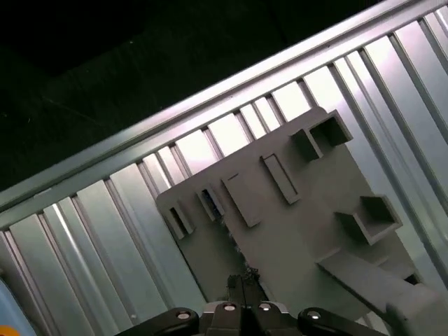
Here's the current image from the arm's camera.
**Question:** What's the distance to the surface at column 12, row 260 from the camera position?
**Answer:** Roughly 28.8cm.

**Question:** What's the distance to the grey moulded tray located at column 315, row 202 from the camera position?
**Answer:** Roughly 29.5cm.

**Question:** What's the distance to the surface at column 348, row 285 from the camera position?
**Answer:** Roughly 21.4cm.

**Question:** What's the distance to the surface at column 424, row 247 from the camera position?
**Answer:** Roughly 30.1cm.

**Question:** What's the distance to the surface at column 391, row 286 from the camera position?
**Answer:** Roughly 18.1cm.

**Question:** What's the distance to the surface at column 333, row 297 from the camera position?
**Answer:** Roughly 29.0cm.

